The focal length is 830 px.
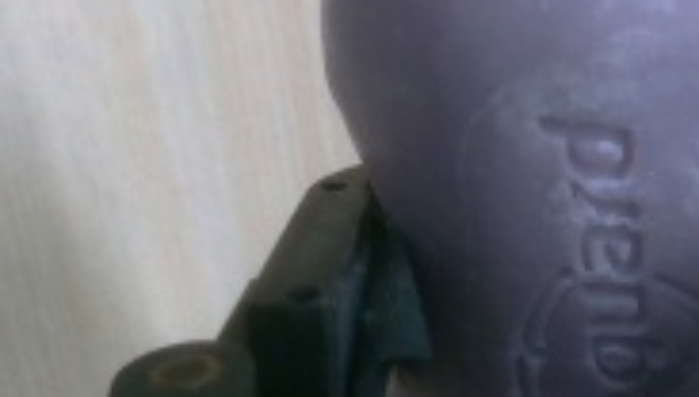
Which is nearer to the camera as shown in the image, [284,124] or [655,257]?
[655,257]

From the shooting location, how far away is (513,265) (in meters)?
0.079

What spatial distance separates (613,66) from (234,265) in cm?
14.0

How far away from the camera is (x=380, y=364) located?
8.5cm

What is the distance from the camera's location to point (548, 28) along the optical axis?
7.1 centimetres

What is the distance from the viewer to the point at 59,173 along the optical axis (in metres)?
0.179

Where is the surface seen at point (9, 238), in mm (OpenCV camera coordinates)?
(-65, 8, 173)

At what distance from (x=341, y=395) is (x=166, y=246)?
122 millimetres

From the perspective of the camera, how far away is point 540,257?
0.079 meters

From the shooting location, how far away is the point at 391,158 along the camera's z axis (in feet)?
0.264

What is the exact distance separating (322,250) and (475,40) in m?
0.024

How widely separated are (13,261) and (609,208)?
0.132 meters

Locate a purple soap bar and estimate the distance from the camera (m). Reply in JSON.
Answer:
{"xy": [574, 215], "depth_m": 0.077}

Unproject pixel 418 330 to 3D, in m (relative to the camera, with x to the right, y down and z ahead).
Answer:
(0.007, 0.014, 0.086)

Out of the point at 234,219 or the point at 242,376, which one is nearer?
the point at 242,376

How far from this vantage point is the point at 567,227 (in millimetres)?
77

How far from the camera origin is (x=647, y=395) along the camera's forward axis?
0.270 ft

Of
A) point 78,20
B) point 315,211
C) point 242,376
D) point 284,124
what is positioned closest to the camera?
point 242,376
